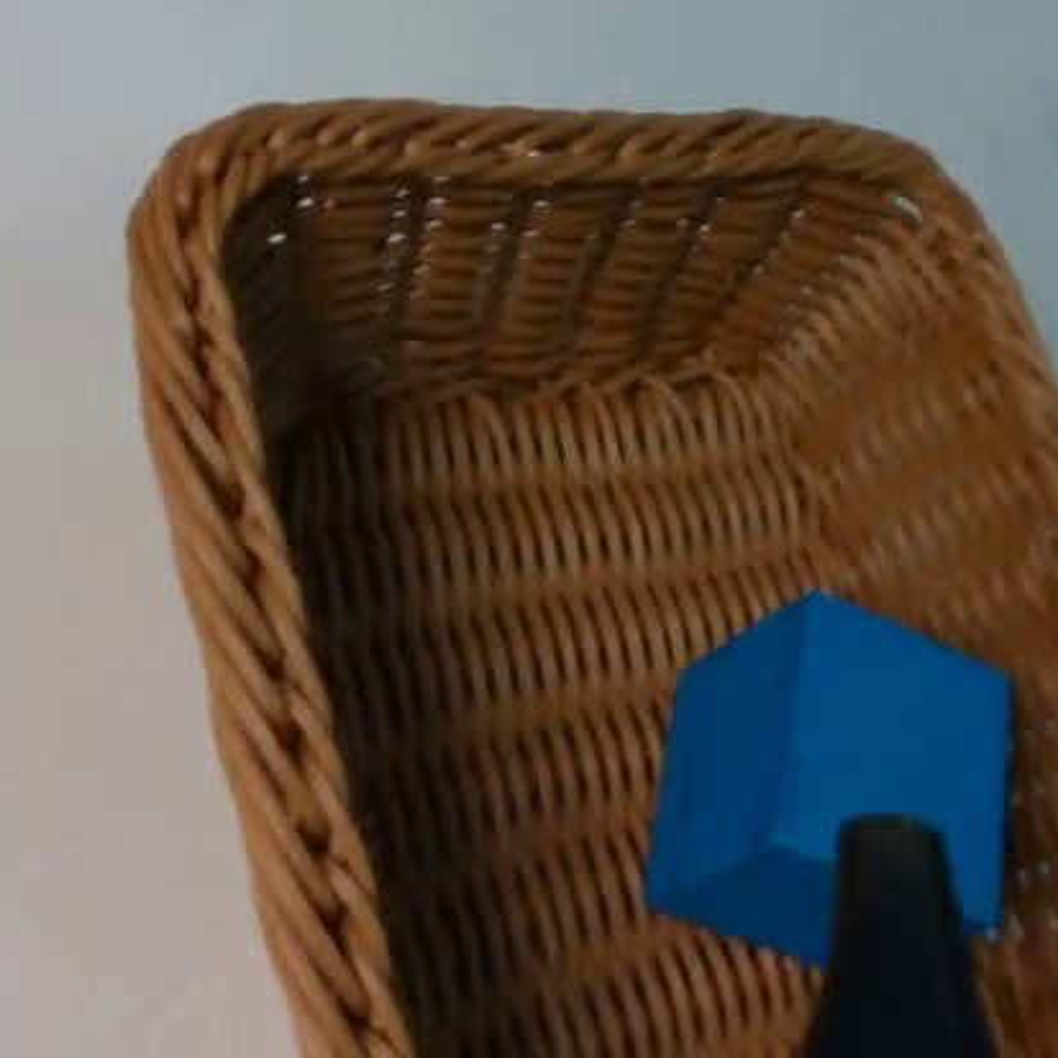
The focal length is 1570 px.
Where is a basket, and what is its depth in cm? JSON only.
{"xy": [219, 472], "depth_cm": 24.4}
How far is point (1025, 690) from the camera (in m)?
0.339
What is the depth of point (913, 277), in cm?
36.4
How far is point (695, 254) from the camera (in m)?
0.348
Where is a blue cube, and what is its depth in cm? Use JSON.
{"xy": [828, 774], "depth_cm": 29.1}
